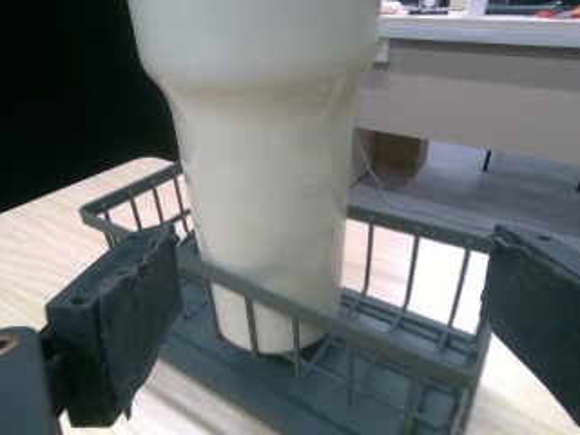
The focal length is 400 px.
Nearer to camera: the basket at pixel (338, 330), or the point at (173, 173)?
The basket at pixel (338, 330)

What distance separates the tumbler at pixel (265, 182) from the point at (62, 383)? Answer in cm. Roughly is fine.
11 cm

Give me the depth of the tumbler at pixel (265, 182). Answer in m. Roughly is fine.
0.16 m

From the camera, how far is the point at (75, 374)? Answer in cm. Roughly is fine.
7 cm

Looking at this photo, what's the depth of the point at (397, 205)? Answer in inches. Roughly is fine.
69 in

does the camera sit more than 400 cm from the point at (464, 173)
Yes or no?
No

